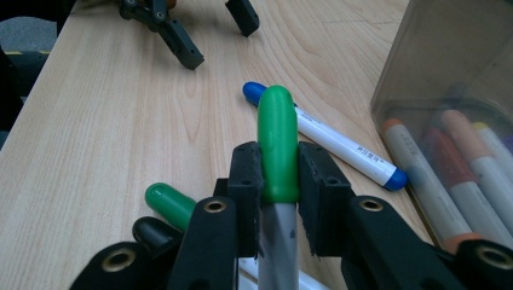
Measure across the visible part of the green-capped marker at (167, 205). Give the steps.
Physical size ≈ 1.5 cm
Endpoints: (162, 215), (177, 190)
Apparent size = √((177 − 162)² + (215 − 190)²) = 29 px
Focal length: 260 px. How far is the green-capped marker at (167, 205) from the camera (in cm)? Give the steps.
Distance = focal length × physical size ÷ apparent size = 260 × 1.5 ÷ 29 = 13.4 cm
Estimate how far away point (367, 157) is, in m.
0.172
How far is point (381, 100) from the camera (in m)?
0.196
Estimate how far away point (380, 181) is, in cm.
16.9
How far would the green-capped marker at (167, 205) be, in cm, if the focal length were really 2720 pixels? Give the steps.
Distance = focal length × physical size ÷ apparent size = 2720 × 1.5 ÷ 29 = 140.7 cm
